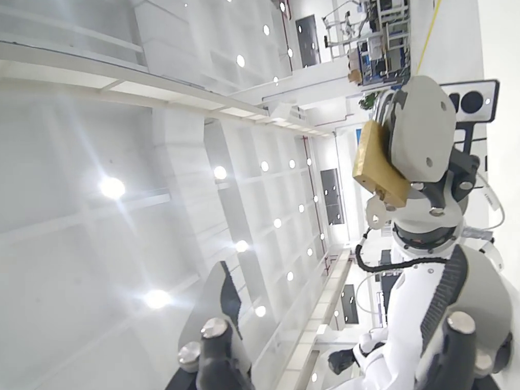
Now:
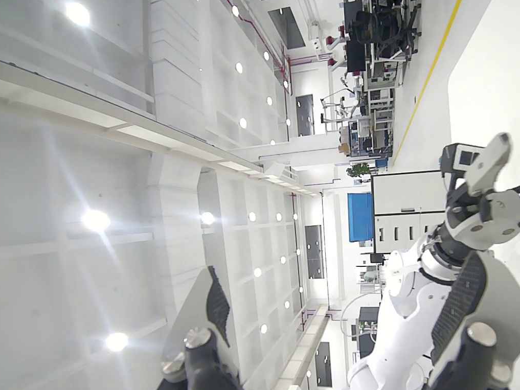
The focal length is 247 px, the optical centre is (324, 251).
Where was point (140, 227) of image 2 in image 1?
[155, 191]
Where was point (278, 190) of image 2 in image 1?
[288, 134]
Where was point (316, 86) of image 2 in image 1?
[317, 3]
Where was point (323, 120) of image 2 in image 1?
[328, 44]
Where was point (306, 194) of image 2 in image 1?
[318, 135]
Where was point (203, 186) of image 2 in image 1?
[210, 138]
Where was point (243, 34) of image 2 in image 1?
out of view
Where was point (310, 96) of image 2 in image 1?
[312, 17]
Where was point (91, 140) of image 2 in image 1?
[86, 105]
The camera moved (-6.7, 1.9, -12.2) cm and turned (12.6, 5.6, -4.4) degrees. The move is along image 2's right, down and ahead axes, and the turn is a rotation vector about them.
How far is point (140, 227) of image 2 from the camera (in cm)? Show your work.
Same point in image 1: (155, 191)
Lens distortion: too large to triangulate
Estimated depth ≈ 344.7 cm
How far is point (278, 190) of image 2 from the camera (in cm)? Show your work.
Same point in image 1: (288, 134)
Lens distortion: small
Corrected for the turn = (288, 134) rotated by (-12.6, -5.6, 4.4) degrees = (273, 191)
Shift in x = 273 - 278 = -5 px, too small to triangulate
Estimated depth ≈ 744.8 cm
